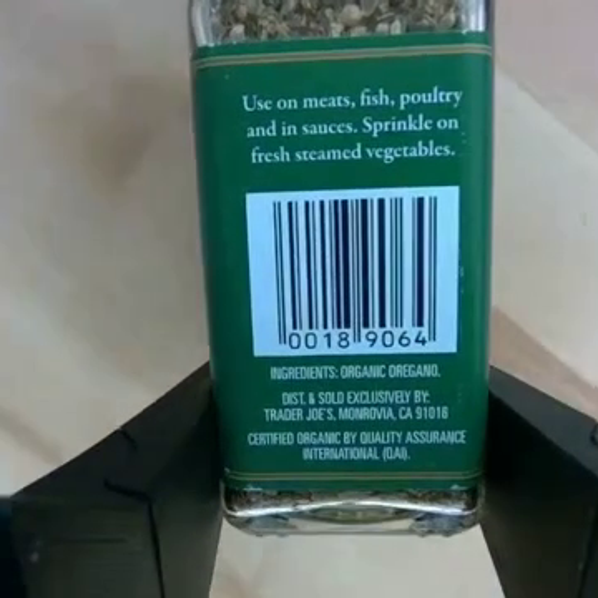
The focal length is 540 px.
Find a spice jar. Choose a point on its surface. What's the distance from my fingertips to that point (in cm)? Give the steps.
Where the fingertips would meet: pixel (351, 387), depth ≈ 10.9 cm
Spice jar: pixel (341, 83), depth ≈ 7.1 cm
Forward = object depth - fingertip depth = 7.1 - 10.9 = -3.8 cm
Right of the fingertips ≈ -0.5 cm
Down from the fingertips ≈ -4.6 cm
Total distance = √(forward² + right² + down²) = √((-3.8)² + (-0.5)² + (-4.6)²) = 6.0 cm
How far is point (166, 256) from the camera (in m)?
0.147
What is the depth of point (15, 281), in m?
0.153
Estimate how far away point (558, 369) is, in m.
0.142
